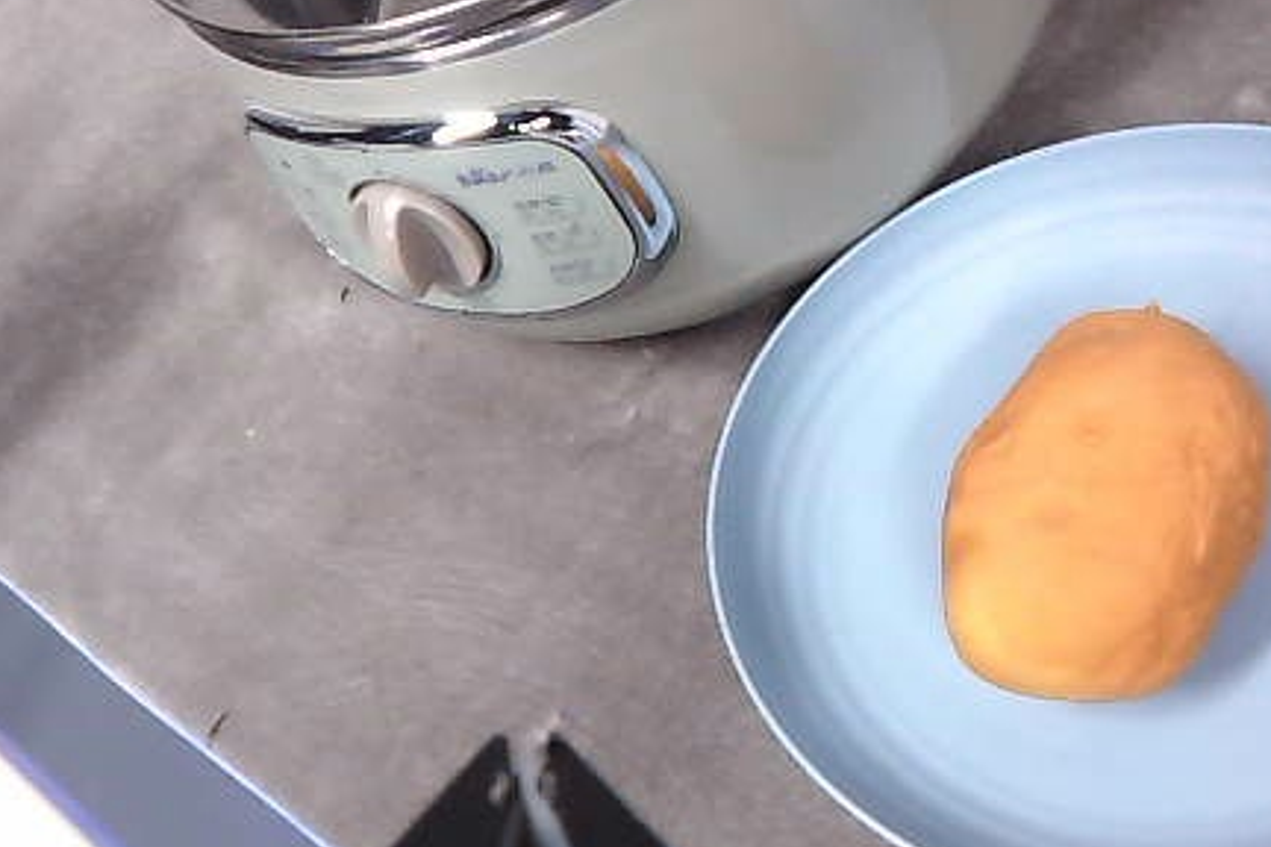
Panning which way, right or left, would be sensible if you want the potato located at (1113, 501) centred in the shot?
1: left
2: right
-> 2
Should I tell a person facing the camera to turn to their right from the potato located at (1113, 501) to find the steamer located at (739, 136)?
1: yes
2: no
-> 1
